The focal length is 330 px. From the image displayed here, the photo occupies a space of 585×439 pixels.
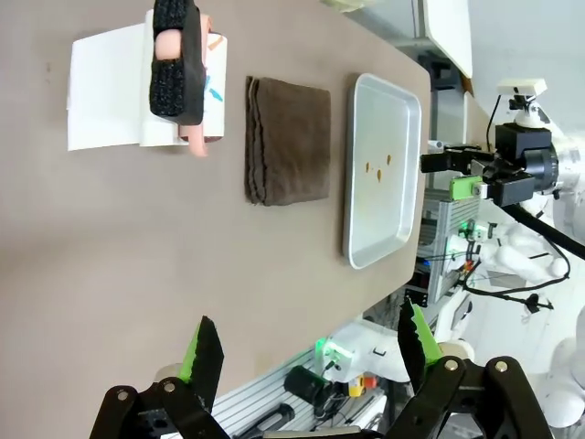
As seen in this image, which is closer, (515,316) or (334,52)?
(334,52)

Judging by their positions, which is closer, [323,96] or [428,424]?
[428,424]

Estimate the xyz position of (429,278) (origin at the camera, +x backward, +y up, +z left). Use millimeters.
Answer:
(-1931, -260, -811)

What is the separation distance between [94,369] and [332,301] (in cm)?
43.2

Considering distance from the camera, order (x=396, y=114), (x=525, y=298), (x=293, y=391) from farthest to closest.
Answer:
(x=525, y=298), (x=293, y=391), (x=396, y=114)

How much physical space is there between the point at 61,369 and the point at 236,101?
0.359 metres

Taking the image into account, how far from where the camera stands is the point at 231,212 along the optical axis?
397 mm

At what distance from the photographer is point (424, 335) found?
11.1 cm

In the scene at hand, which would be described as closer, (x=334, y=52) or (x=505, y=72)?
(x=334, y=52)

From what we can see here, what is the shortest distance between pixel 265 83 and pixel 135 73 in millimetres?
198

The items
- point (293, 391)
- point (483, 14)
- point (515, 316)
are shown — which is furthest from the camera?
point (515, 316)

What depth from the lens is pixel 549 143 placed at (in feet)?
0.988

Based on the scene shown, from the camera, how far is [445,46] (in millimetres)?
929

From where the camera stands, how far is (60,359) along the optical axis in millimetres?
256

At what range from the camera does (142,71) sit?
0.208m

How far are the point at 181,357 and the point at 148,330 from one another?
0.064 meters

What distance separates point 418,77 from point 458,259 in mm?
1346

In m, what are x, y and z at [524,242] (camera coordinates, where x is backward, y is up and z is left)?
(-1.640, -0.037, -1.334)

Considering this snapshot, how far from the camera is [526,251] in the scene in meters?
1.622

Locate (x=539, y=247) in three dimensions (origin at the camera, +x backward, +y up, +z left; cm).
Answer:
(-155.8, -6.3, -139.4)

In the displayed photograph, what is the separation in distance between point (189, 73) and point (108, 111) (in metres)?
0.110

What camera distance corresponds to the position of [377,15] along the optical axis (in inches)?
76.16

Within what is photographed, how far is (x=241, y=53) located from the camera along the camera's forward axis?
0.358 m
